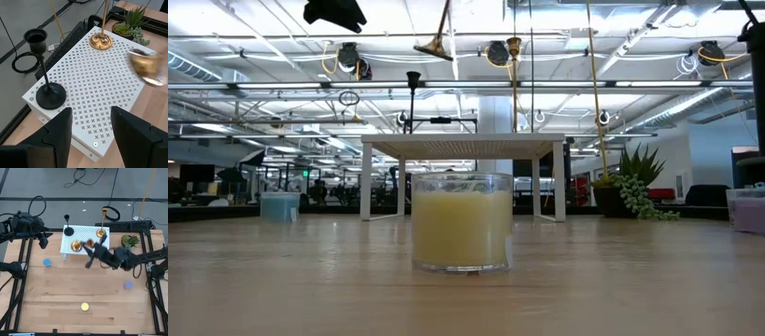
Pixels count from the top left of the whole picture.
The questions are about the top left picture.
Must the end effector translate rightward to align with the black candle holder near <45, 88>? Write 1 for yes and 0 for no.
0
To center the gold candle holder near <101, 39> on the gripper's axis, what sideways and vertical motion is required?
Right: 6.1 cm, up: 3.2 cm
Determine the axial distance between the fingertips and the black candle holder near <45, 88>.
21.7 cm
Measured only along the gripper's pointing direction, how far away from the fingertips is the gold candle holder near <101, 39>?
35.0 cm
